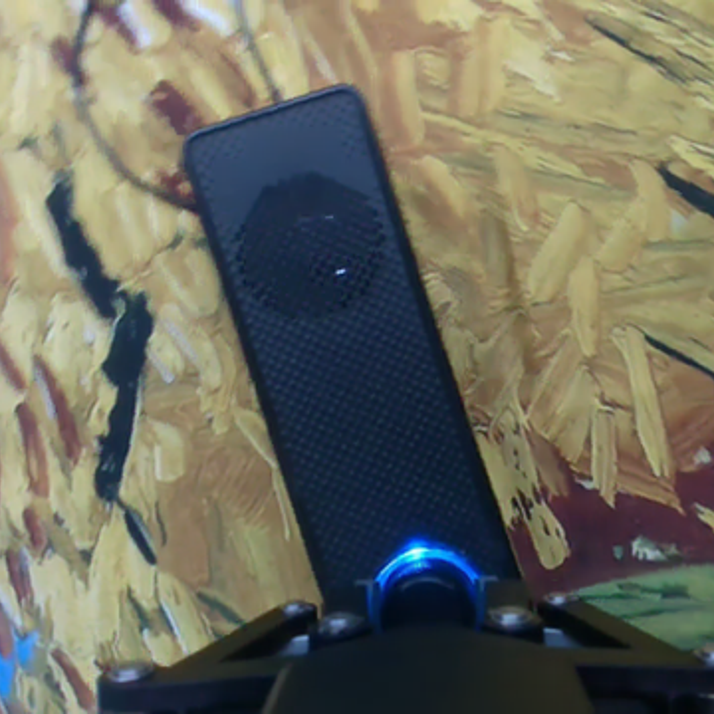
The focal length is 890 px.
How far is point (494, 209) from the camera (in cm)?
32.6
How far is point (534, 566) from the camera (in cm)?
32.2
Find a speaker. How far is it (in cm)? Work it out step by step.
Position in the image: (385, 478)
Edges: (255, 386), (434, 328)
Span in pixels = sqrt((434 - 255)^2 + (386 - 328)^2) = 188 px
Actual span: about 5.5 cm
Distance = focal length * actual span / span in pixels = 890 * 5.5 / 188 = 26.0 cm
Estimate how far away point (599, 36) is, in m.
0.333
